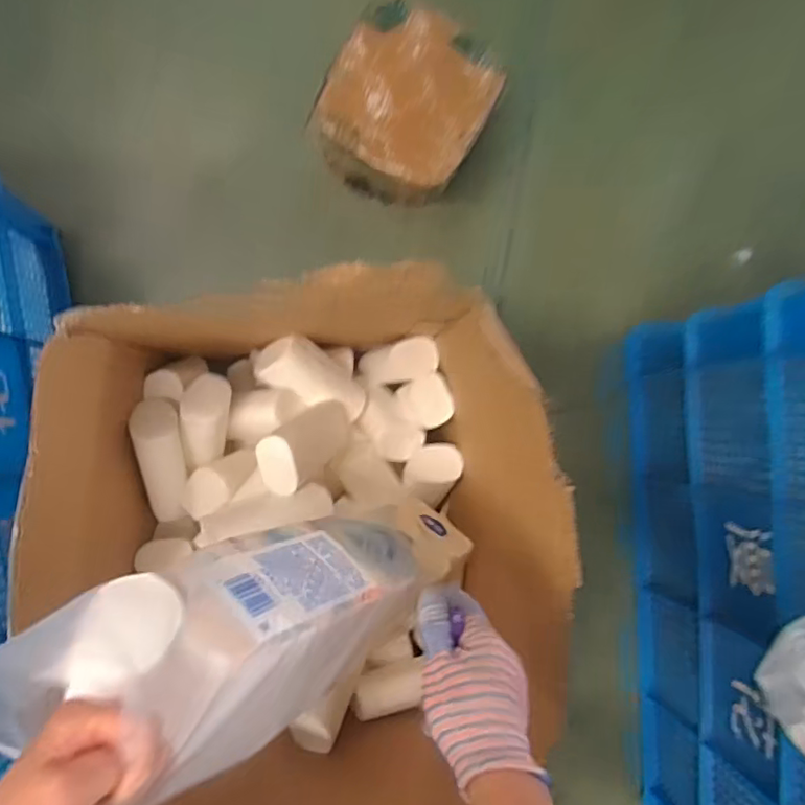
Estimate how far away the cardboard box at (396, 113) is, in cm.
87.1
